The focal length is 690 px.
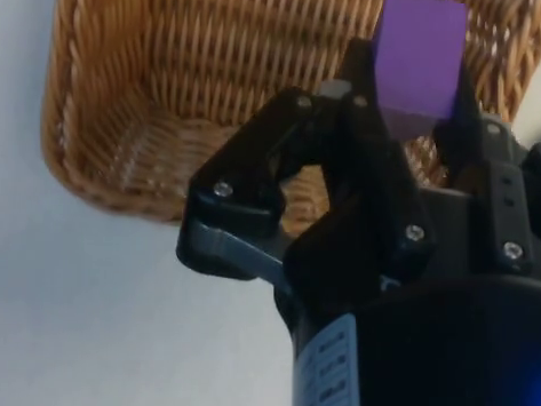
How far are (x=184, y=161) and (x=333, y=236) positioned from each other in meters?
0.197

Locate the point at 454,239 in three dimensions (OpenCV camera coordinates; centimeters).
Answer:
(3.9, 0.8, 14.4)

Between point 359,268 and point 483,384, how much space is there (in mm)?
41

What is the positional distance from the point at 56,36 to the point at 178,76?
0.072 meters

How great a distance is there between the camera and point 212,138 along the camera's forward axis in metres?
0.344

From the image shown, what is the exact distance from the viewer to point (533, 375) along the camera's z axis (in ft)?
0.337

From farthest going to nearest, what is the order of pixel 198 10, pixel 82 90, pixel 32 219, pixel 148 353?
pixel 148 353 > pixel 32 219 > pixel 198 10 > pixel 82 90

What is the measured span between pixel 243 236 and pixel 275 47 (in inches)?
7.59

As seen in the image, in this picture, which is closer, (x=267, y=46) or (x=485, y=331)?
(x=485, y=331)

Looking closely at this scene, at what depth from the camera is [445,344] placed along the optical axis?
0.108m

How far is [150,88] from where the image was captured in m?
0.343

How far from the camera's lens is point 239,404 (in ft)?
1.565

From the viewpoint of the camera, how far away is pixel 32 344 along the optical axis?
0.456 metres

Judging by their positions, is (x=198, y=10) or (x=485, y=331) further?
(x=198, y=10)

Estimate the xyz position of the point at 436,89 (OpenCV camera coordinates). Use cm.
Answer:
(5.1, -3.5, 21.0)

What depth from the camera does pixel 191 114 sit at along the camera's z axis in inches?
13.66

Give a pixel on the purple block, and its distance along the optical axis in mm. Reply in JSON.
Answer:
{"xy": [421, 63], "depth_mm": 211}

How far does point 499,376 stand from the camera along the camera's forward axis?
0.102 m
